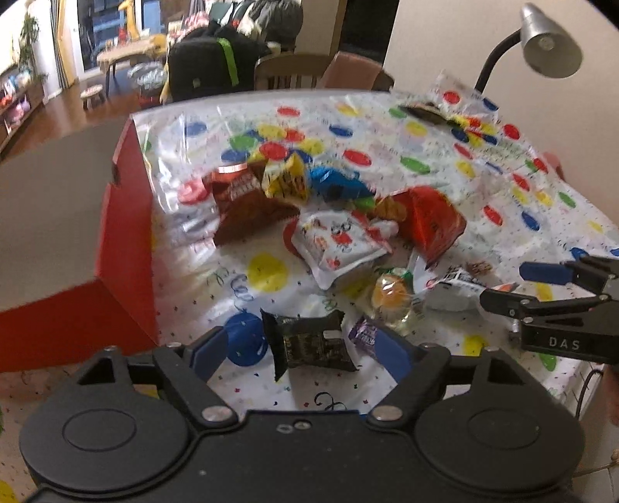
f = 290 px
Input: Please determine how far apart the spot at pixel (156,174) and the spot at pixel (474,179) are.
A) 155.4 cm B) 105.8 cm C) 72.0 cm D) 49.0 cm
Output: D
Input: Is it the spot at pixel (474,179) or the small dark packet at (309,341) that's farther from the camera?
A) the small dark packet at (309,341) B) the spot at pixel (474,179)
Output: B
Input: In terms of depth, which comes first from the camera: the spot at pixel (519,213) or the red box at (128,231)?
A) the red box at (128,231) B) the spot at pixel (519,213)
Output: A
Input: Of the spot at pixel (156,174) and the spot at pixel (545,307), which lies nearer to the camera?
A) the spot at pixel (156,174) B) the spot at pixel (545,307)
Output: B
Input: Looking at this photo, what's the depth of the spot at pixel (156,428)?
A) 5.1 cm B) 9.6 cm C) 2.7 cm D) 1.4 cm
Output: A
